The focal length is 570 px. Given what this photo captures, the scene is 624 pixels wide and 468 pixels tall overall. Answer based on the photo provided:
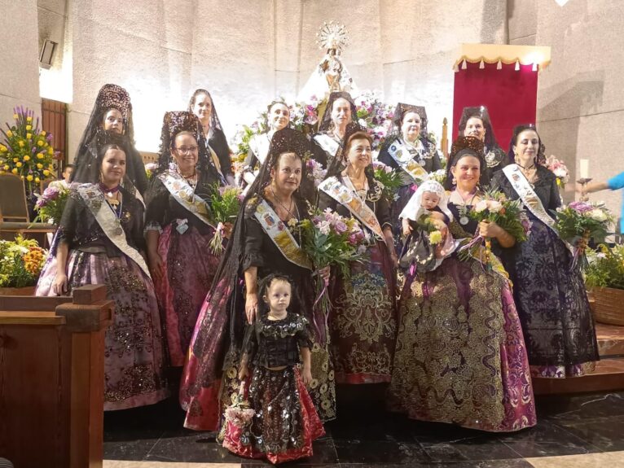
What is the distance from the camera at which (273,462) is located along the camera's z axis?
2.91 metres

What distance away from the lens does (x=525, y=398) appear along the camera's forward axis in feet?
11.1

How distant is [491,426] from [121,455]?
2.07 meters

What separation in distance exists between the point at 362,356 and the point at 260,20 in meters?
8.24

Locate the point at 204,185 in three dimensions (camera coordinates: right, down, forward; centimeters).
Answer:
(-74, -33, 387)

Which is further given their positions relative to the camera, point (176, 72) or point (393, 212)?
point (176, 72)

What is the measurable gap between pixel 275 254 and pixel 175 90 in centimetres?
740

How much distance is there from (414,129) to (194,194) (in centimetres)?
214

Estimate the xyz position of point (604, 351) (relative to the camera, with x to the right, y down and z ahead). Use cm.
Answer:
(242, 97, 468)

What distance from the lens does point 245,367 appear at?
302cm

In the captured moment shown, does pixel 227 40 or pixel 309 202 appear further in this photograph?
pixel 227 40

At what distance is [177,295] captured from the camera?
3791 millimetres

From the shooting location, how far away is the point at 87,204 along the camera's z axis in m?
3.38

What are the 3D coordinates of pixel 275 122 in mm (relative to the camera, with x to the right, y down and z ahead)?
(-299, -921, 4676)

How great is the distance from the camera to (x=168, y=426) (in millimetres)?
3438

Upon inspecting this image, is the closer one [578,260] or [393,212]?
[578,260]

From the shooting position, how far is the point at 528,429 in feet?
11.4

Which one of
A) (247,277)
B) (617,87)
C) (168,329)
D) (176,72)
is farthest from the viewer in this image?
(176,72)

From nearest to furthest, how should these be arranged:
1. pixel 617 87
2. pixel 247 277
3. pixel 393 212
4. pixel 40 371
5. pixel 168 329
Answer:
pixel 40 371 → pixel 247 277 → pixel 168 329 → pixel 393 212 → pixel 617 87

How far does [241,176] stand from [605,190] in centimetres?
492

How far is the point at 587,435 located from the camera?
342 cm

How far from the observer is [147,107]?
937 centimetres

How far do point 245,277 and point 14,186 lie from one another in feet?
13.0
